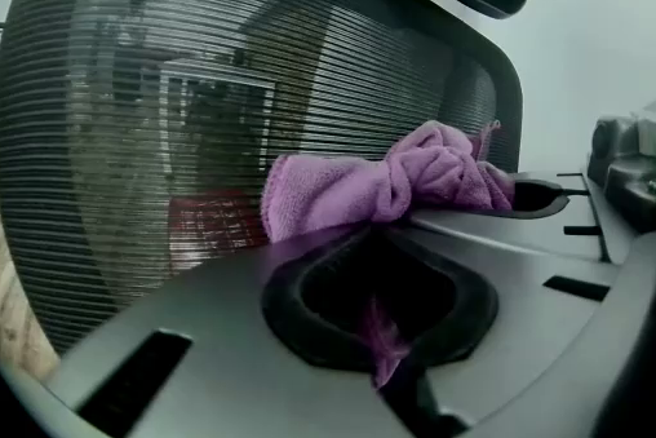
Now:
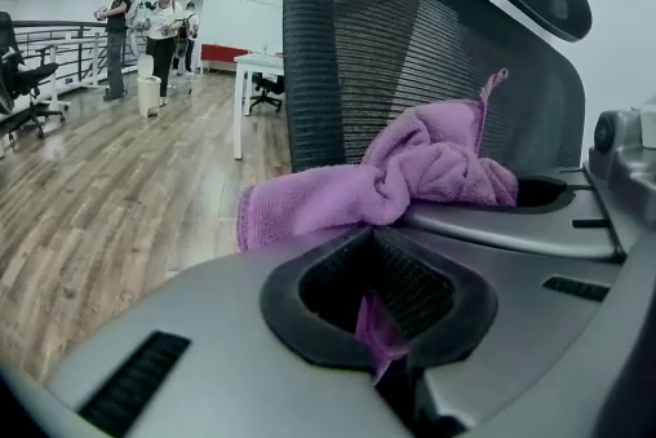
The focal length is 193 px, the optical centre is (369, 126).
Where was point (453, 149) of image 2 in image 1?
moved
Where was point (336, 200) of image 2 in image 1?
moved
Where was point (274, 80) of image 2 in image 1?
[212, 86]
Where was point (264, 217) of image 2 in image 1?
moved
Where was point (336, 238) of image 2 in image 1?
on the gripper
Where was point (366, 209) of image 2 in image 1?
moved
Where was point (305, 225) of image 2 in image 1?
moved
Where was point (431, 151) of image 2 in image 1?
moved
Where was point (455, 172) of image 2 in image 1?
moved
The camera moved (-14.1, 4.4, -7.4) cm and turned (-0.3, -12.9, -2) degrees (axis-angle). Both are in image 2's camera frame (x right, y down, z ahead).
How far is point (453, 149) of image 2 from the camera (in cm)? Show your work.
In image 1: it moved, so can't triangulate
Depth by eye ≈ 11.6 cm
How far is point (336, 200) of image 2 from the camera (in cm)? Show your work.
In image 1: it moved, so can't triangulate
Depth by eye ≈ 9.8 cm
